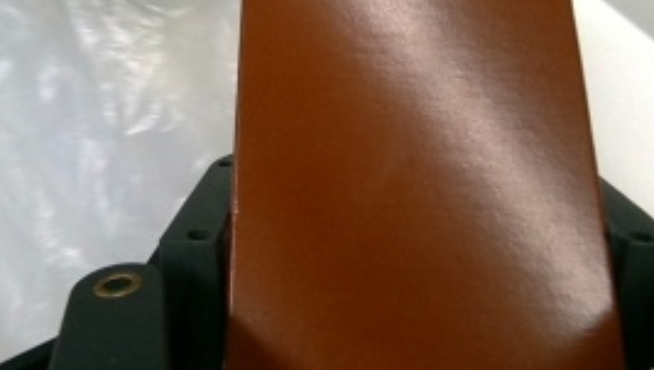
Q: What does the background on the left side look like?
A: It looks like crinkled, shiny, see-through plastic.
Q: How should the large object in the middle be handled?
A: Hold it gently by its sides so its smooth surface doesn't get scratched.
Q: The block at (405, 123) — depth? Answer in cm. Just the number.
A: 7.8
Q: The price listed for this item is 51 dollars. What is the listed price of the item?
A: 51 dollars
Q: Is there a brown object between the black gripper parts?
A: Yes, there is.
